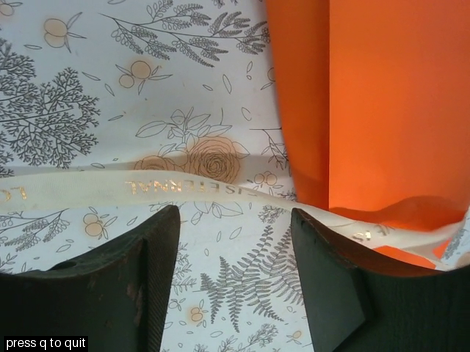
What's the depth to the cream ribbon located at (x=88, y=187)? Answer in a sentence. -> The depth at the cream ribbon located at (x=88, y=187) is 18.2cm.
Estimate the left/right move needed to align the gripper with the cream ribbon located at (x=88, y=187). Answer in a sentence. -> I need to move sideways to line up with the cream ribbon located at (x=88, y=187), and the move is 9.3cm left.
